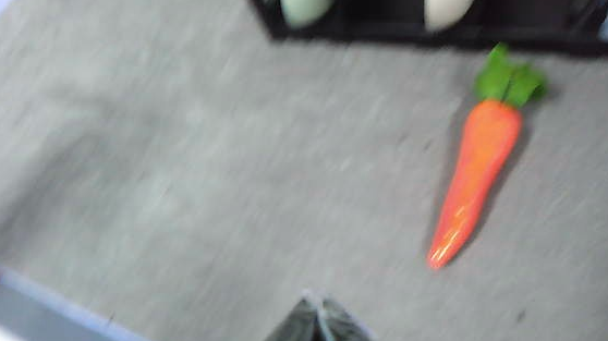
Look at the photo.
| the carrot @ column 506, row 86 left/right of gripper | Right |
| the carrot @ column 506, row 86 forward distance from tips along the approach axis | 0.277 meters |
